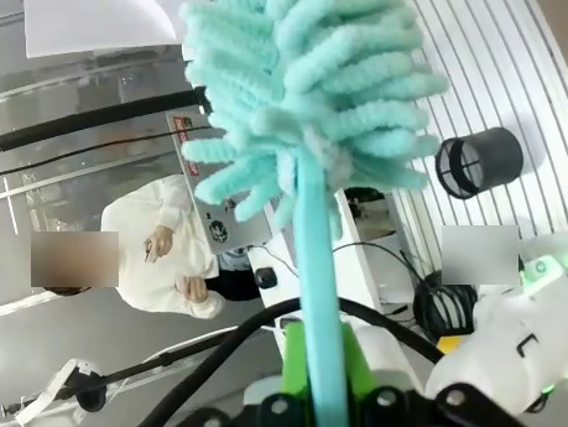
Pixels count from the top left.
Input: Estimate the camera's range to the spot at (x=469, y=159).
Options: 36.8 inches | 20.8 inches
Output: 20.8 inches
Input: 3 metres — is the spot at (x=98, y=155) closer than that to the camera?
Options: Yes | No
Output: Yes
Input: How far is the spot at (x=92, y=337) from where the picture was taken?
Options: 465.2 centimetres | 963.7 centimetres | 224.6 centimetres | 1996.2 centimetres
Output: 224.6 centimetres
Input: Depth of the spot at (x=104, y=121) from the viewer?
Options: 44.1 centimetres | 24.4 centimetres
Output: 44.1 centimetres
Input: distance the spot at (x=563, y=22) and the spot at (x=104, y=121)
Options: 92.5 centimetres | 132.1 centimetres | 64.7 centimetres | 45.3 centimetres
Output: 45.3 centimetres
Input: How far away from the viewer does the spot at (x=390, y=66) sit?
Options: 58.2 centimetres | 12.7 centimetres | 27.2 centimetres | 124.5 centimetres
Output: 12.7 centimetres
